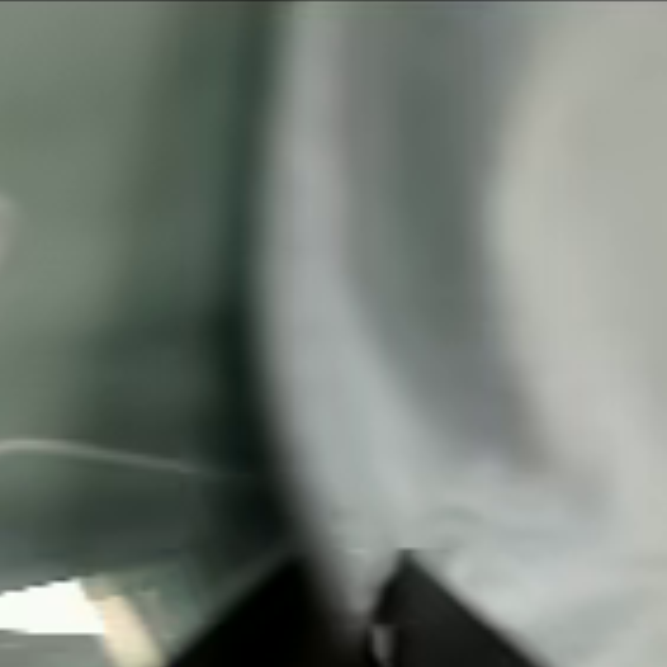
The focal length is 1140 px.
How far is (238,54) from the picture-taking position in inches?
5.13

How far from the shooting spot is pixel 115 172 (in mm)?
127

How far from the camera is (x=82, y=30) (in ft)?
0.386

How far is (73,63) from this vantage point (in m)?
0.118

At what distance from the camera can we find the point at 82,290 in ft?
0.426

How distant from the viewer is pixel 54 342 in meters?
0.131

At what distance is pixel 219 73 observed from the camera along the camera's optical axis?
12.9 cm

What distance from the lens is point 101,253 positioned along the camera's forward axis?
0.130m

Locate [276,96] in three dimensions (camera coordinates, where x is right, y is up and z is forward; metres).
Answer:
(-0.007, 0.028, 0.135)

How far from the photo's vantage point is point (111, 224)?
129mm
